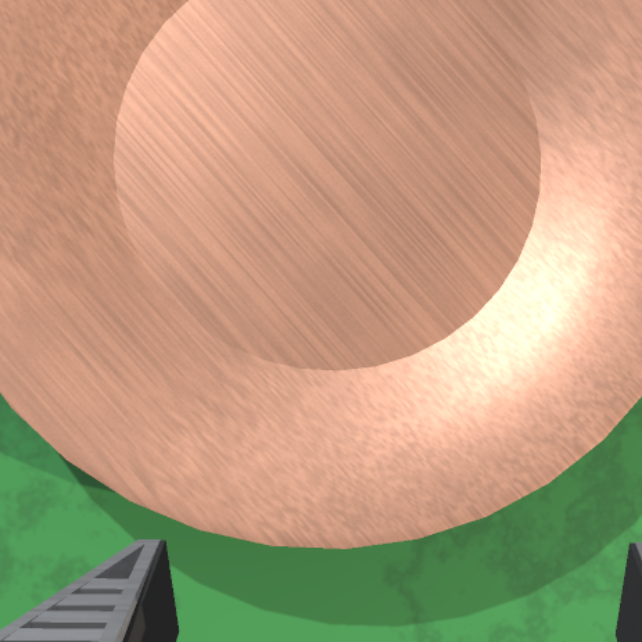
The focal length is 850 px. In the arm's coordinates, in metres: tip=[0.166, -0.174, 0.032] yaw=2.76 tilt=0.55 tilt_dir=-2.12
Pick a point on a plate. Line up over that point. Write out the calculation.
Plate: pixel (325, 239)
Spot straight below the gripper: (357, 505)
Gap right in the image ≈ -0.009 m
Gap up in the image ≈ 0.074 m
Image right, in the arm's axes = (cos(yaw), sin(yaw)) = (cos(2.76), sin(2.76)) = (-0.928, 0.372)
Image up, in the arm's axes = (-sin(yaw), cos(yaw)) = (-0.372, -0.928)
Move = gap right × image right + gap up × image up = -0.009 × (-0.928, 0.372) + 0.074 × (-0.372, -0.928) = (-0.019, -0.072) m
Goal = tip + move = (0.166, -0.174) + (-0.019, -0.072) = (0.147, -0.246) m
Length of the move = √((-0.019)² + (-0.072)²) = 0.074 m
Lined up to begin with (within 0.02 m)? 0.074 ≥ 0.02, so no
